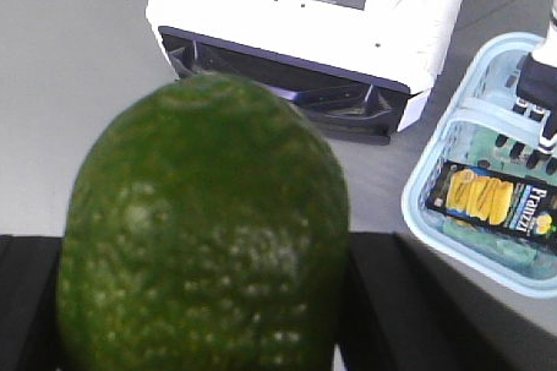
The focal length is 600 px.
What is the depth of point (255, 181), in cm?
8.9
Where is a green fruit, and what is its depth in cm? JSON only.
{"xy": [202, 247], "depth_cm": 8.8}
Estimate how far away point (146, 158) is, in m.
0.09
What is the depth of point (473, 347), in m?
0.08
